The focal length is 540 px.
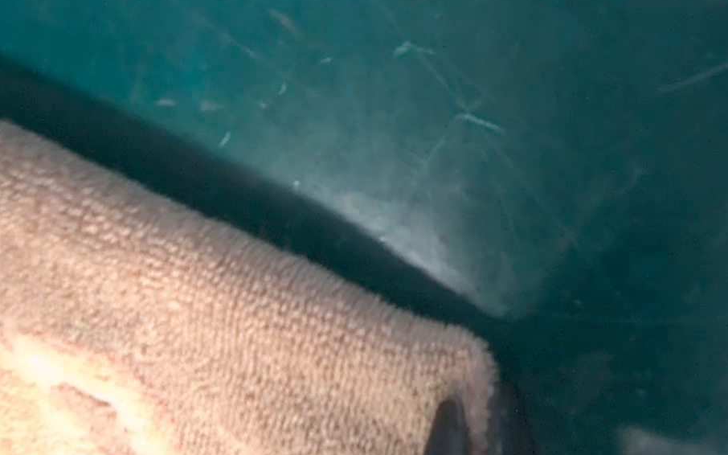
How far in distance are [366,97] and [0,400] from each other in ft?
0.308

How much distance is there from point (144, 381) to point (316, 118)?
5.6 centimetres

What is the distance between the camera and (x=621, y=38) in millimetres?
73

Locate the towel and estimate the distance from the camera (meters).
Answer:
(96, 342), 0.114 meters

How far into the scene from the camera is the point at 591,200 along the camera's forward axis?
3.26 inches

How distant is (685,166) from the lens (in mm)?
76

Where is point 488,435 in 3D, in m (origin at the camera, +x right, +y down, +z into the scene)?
(0.020, 0.030, 0.090)

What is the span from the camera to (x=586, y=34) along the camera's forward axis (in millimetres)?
75

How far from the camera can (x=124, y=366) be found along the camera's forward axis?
0.113 m

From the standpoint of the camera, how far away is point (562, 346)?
0.304 ft

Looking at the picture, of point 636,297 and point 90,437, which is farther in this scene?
point 90,437

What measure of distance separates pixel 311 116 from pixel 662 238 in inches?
2.42

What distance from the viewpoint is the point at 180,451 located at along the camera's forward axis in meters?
0.116

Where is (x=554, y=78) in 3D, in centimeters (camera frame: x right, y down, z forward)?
(3.0, -2.2, 7.9)

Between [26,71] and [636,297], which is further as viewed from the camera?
[26,71]

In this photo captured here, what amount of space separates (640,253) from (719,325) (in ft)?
0.053

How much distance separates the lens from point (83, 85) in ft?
0.366
